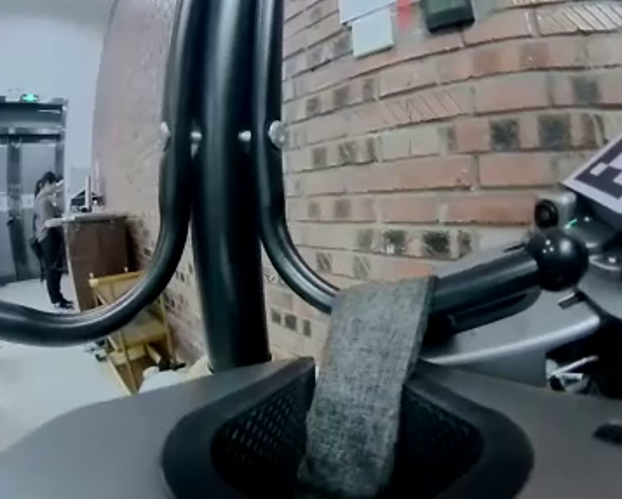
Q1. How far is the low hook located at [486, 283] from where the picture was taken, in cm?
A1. 7.3 cm

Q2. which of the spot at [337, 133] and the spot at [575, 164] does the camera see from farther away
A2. the spot at [337, 133]

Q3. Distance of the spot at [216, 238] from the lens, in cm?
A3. 11.1 cm

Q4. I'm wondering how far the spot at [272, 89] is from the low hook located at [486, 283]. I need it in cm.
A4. 11.2 cm

